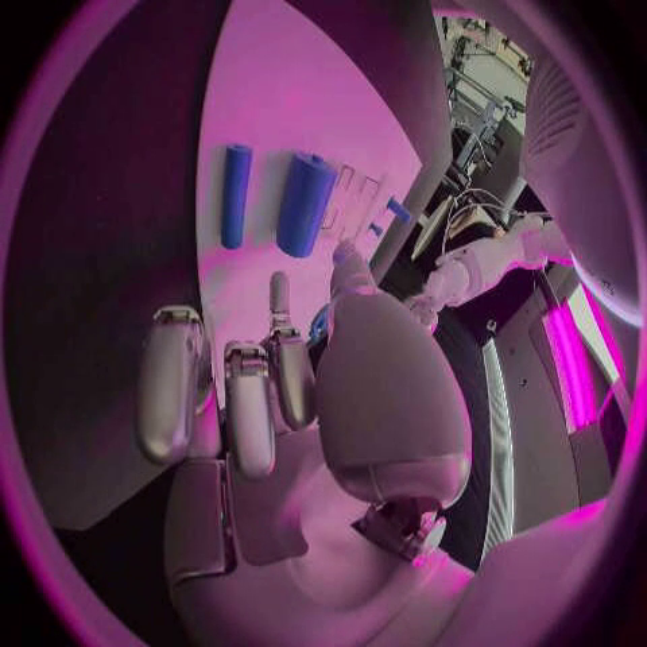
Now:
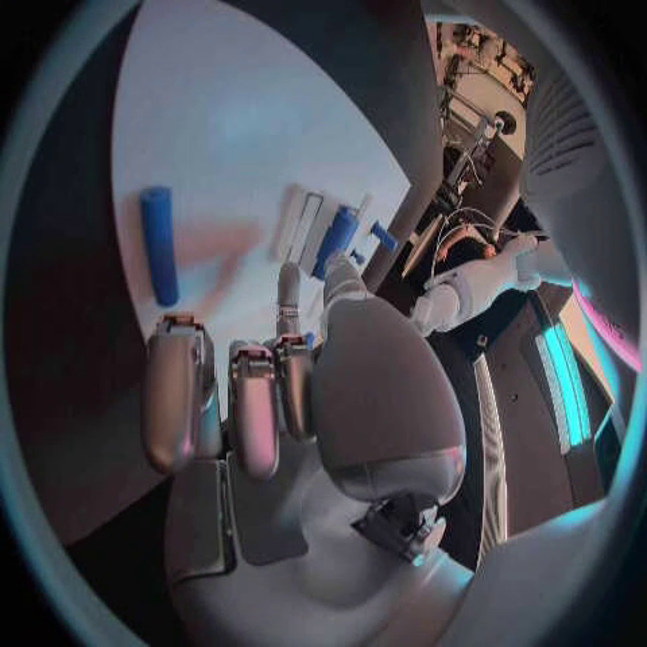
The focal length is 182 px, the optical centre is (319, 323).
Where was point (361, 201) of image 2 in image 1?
[381, 176]
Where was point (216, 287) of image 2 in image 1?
[263, 242]
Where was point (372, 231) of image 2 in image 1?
[388, 206]
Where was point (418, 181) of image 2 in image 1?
[428, 161]
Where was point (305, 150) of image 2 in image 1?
[340, 130]
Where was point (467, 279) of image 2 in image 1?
[476, 256]
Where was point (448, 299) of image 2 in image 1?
[458, 275]
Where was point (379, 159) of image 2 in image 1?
[395, 140]
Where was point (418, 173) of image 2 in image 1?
[428, 153]
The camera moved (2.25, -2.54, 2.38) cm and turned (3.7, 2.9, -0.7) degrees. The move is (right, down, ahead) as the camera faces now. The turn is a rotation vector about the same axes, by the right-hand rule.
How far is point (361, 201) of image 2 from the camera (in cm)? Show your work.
Match in image 1: (381, 176)
Lens distortion: too large to triangulate
Estimated depth ≈ 19.4 cm
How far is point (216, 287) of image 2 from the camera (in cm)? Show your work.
Match in image 1: (263, 242)
Lens distortion: too large to triangulate
Estimated depth ≈ 12.0 cm
